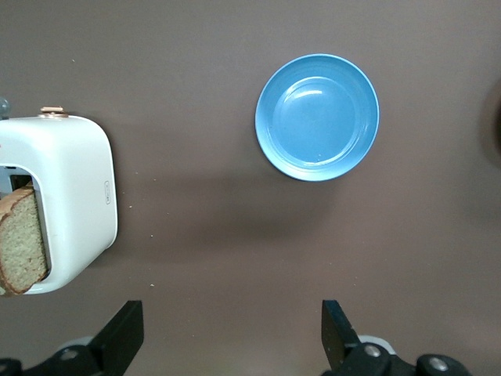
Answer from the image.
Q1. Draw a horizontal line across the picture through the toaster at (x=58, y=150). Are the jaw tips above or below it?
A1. below

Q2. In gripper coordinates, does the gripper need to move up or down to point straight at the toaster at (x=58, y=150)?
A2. up

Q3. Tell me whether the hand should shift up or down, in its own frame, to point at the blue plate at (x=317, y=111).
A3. up

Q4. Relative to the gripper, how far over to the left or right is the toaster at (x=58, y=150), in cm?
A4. 22.6 cm to the left

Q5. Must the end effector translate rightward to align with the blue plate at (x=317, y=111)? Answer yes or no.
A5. yes

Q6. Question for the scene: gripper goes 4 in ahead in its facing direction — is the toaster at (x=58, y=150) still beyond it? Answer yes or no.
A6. yes

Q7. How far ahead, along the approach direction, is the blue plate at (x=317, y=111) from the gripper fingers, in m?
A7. 0.348 m

